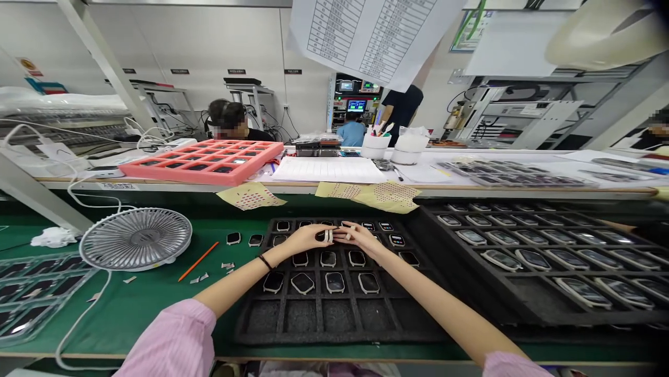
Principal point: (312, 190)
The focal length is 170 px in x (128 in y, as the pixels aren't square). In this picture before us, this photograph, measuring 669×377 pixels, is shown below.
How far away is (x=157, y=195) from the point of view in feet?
3.62

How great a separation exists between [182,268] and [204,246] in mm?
79

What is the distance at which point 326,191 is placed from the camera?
0.43 m

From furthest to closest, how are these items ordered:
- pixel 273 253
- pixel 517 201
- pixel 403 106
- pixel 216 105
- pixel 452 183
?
pixel 403 106
pixel 216 105
pixel 517 201
pixel 452 183
pixel 273 253

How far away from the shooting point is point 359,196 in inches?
17.72

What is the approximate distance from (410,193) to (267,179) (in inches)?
14.91

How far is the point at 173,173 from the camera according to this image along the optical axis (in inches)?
15.85

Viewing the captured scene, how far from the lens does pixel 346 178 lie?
16.94 inches

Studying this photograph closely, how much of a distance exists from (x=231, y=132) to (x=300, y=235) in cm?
103.5

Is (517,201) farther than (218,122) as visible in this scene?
No

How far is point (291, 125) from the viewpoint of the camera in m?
3.11

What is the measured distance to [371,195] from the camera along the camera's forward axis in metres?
0.45

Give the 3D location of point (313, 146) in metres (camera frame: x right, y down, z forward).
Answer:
(0.002, -0.207, 0.596)

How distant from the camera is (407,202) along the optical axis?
0.47m

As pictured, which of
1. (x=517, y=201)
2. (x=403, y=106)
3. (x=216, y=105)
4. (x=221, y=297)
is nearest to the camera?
(x=221, y=297)

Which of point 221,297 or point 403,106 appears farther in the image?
point 403,106

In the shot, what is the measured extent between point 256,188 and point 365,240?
318 millimetres

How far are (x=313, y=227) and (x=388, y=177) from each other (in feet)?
0.88

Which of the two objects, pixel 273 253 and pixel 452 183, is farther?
pixel 452 183

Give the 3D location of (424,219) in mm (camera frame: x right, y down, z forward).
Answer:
(318, 113, 477)

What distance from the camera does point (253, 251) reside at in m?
0.48

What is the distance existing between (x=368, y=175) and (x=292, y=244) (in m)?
0.30

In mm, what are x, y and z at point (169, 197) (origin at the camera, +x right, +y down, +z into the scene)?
(-944, 64, 1088)
